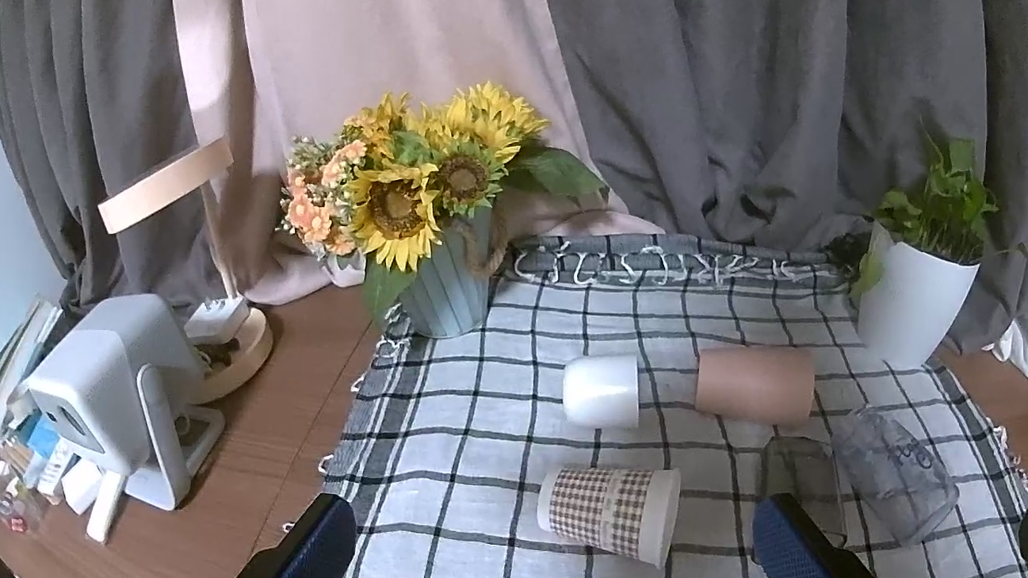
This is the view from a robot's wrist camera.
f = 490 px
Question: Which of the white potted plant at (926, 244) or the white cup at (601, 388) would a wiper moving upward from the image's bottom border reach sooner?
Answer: the white cup

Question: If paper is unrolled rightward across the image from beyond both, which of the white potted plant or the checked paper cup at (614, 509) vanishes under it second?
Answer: the white potted plant

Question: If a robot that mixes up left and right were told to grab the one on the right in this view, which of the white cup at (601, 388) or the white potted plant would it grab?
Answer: the white cup

